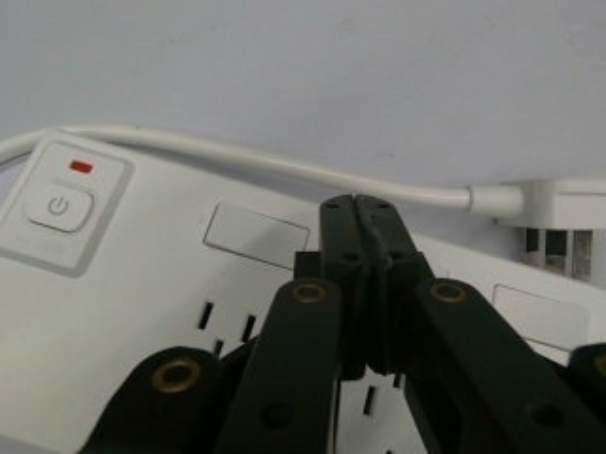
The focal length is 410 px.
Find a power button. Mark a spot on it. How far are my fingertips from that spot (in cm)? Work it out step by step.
Where the fingertips would meet: at (360, 254), depth: about 11.4 cm
Power button: at (59, 205), depth: about 12.1 cm
Forward = object depth - fingertip depth = 12.1 - 11.4 = 0.7 cm
Right of the fingertips: about -8.9 cm
Down from the fingertips: about -1.4 cm
Total distance = sqrt(forward^2 + right^2 + down^2) = sqrt(0.7^2 + (-8.9)^2 + (-1.4)^2) = 9.0 cm
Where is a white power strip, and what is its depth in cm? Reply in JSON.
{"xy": [129, 263], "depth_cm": 12.0}
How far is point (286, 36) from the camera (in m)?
0.18
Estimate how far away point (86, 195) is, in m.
0.12
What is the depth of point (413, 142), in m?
0.17
